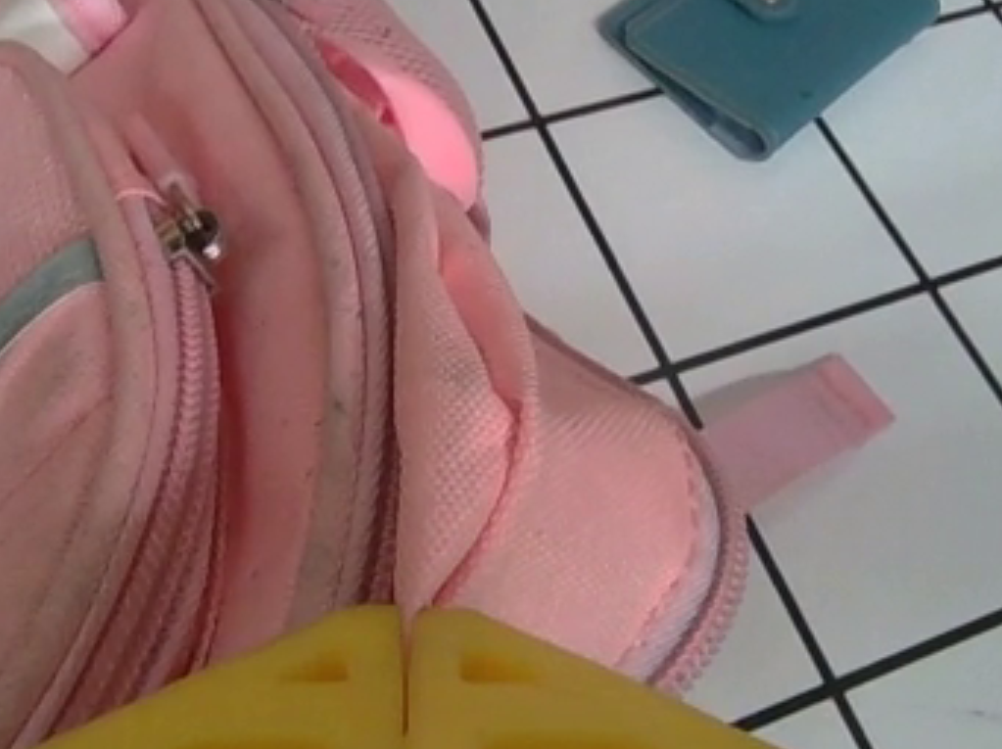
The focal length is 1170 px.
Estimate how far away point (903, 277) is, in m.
0.387
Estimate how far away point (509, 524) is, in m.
0.108
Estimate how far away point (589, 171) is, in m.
0.398
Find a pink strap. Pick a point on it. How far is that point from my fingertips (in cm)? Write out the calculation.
Where the fingertips would meet: at (405, 665), depth ≈ 9.4 cm
Pink strap: at (780, 412), depth ≈ 35.7 cm
Ahead = object depth - fingertip depth = 35.7 - 9.4 = 26.3 cm
Right of the fingertips ≈ 11.9 cm
Down from the fingertips ≈ 1.8 cm
Straight-line distance = √(ahead² + right² + down²) = √(26.3² + 11.9² + 1.8²) = 28.9 cm
